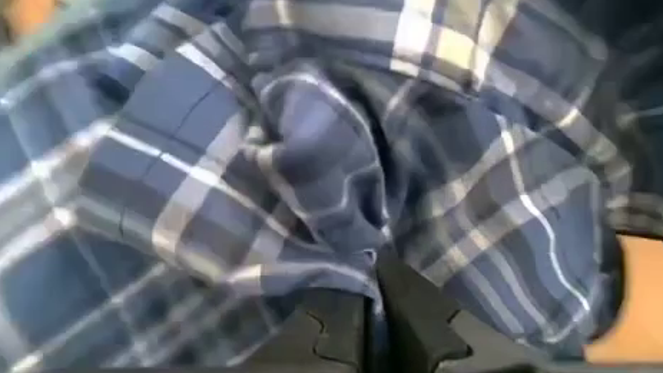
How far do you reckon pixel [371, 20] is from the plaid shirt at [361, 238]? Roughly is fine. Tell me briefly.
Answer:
5 cm
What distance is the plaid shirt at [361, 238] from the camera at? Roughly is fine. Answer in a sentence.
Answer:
That's 10 cm.
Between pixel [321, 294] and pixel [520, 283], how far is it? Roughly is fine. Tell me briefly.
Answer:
Straight line: 6 cm.
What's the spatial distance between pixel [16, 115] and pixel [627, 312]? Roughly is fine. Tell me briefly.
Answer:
Around 21 cm.
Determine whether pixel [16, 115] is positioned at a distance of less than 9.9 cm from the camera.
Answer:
No
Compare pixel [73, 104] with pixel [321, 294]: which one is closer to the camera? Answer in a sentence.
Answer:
Pixel [321, 294] is nearer the lens.
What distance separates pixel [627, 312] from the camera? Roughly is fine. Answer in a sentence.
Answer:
The camera is 17 cm from pixel [627, 312].
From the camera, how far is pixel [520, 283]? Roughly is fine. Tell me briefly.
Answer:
12 cm.
